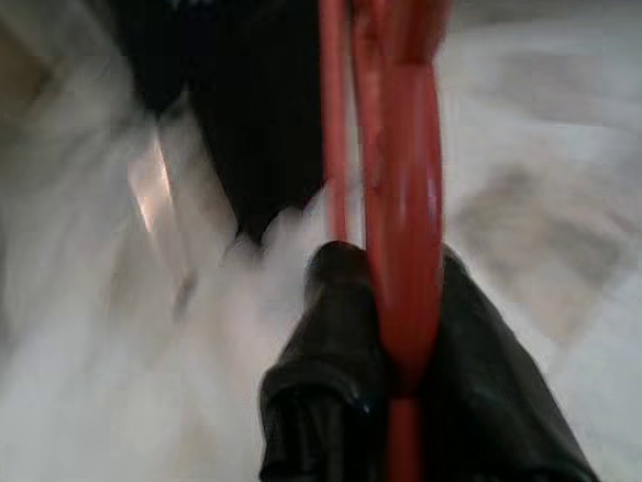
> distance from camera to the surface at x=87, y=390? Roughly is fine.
about 83 centimetres
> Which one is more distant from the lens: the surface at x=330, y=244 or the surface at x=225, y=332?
the surface at x=225, y=332
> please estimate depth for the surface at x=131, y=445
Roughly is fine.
about 78 centimetres
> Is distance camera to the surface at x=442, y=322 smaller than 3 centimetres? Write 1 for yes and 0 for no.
0
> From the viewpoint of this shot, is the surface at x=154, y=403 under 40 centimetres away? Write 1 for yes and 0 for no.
0
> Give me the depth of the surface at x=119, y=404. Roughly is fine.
about 81 centimetres
